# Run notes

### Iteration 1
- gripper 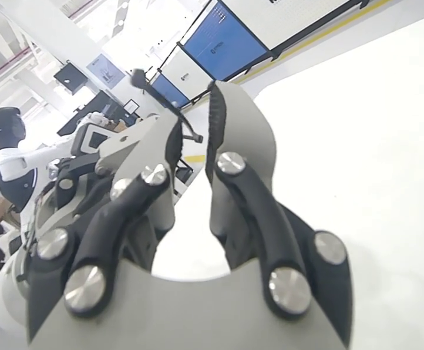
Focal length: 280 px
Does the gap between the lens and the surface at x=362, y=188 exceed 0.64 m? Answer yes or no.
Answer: no

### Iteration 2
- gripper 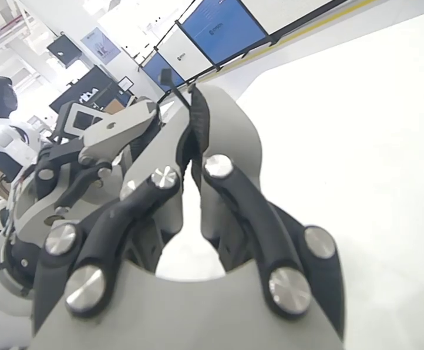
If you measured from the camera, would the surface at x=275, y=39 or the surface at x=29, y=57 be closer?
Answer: the surface at x=275, y=39
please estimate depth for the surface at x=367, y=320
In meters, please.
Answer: 0.21 m
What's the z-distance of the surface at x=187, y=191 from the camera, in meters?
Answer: 0.52 m
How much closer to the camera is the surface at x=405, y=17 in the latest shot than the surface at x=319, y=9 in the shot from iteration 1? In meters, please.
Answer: 0.79 m
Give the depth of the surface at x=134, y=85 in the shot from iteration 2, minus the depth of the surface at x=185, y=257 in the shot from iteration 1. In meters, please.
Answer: 4.71 m

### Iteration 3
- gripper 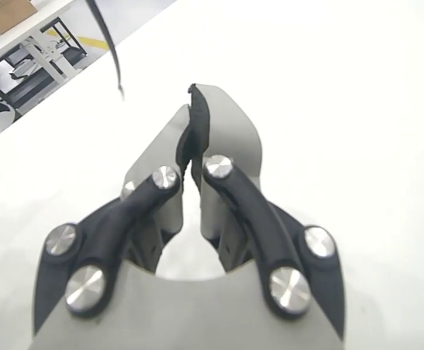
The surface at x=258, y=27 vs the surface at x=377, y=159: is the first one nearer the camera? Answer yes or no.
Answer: no
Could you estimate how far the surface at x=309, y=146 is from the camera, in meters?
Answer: 0.24 m
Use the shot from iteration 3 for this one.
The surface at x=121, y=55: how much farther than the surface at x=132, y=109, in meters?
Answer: 0.11 m
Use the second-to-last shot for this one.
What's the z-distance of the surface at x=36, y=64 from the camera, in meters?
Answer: 6.27 m
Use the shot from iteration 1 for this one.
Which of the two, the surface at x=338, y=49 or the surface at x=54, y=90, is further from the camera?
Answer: the surface at x=54, y=90
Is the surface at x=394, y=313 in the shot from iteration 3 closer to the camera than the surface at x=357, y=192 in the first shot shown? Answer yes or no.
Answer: yes
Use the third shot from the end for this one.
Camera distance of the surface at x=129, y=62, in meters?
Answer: 6.13 m
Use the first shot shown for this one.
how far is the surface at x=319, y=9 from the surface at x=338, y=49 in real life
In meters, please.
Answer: 0.68 m
